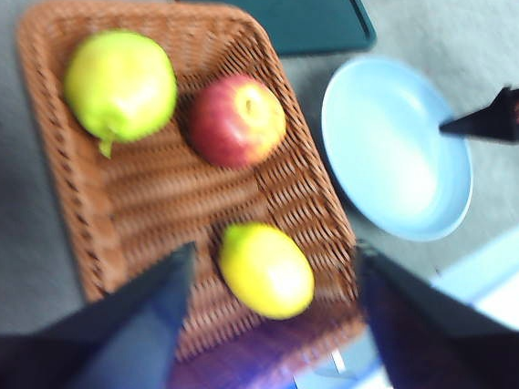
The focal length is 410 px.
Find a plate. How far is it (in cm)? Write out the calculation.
Location: (397, 148)
Edges: (349, 61), (441, 237)
Size in the image = √((441 − 349)² + (237 − 61)²) = 199 px
Physical size ≈ 22.2 cm
Depth = focal length × physical size / size in the image = 410 × 22.2 / 199 = 45.7 cm
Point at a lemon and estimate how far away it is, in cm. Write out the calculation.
Location: (265, 271)
Edges: (230, 224), (299, 313)
Size in the image = √((299 − 230)² + (313 − 224)²) = 113 px
Physical size ≈ 8.1 cm
Depth = focal length × physical size / size in the image = 410 × 8.1 / 113 = 29.4 cm
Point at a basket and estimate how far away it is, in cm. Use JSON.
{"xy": [140, 217], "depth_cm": 31.2}
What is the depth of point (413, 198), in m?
0.485
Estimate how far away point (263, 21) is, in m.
0.463
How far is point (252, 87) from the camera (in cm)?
31.9
